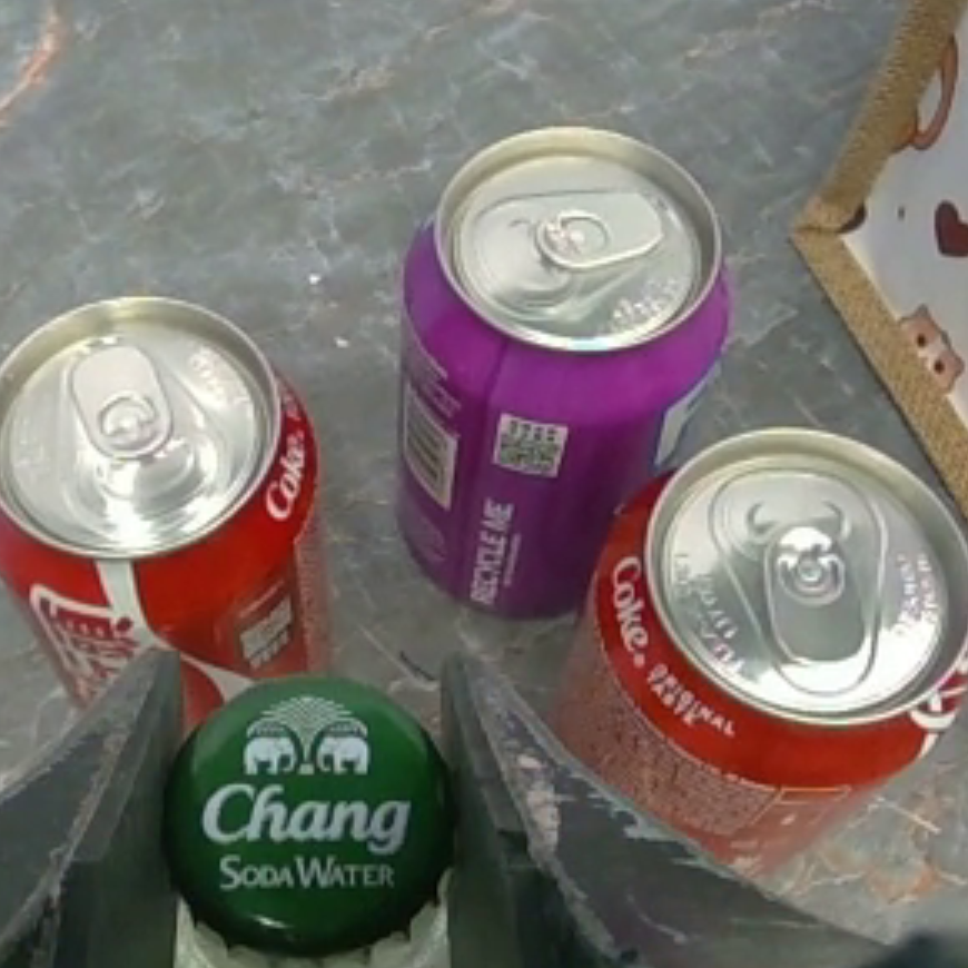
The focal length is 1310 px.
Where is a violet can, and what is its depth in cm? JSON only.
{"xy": [559, 352], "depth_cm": 23.8}
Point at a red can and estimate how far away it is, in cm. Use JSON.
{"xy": [141, 492], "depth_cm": 22.5}
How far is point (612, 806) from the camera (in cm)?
9.8
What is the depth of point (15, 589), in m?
0.235
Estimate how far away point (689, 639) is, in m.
0.210
